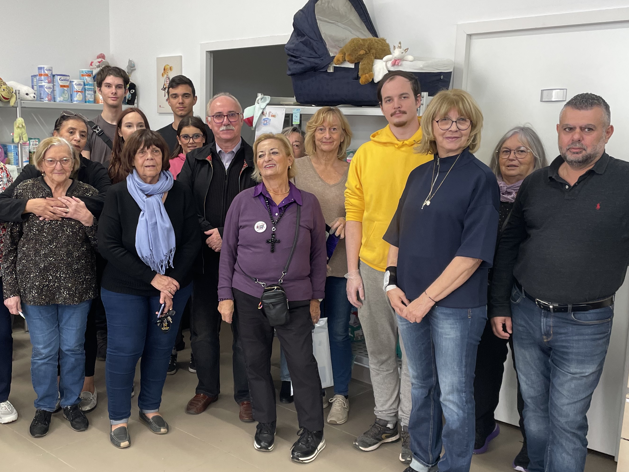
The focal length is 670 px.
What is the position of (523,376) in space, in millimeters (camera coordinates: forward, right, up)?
(2694, 809, -549)

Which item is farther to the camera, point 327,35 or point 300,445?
point 327,35

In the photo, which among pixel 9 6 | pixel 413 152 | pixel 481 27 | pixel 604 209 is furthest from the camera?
pixel 9 6

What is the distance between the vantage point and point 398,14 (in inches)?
153

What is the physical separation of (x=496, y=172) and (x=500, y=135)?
49 cm

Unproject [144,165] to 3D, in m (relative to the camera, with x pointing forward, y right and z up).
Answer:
(2.88, -0.75, 0.31)

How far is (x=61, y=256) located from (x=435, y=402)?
5.74ft

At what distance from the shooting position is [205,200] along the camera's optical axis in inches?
132

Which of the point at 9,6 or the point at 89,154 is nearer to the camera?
the point at 89,154

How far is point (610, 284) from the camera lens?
2433 millimetres

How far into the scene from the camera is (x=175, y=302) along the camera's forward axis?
3.12 metres

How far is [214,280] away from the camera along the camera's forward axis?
3340 millimetres

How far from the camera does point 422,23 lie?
3796mm

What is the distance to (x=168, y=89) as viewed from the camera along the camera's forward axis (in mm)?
4168

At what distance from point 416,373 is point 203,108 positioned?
3107 millimetres

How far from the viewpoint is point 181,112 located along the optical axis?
405cm

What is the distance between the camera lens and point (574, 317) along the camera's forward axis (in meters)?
2.44

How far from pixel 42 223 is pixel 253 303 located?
40.0 inches

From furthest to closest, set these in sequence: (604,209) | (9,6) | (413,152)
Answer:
(9,6), (413,152), (604,209)

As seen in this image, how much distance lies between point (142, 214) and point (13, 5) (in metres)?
3.20

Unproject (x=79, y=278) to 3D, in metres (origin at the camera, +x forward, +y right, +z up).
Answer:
(2.99, -1.08, -0.20)

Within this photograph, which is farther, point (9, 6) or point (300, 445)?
point (9, 6)

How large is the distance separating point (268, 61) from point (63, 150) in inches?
144
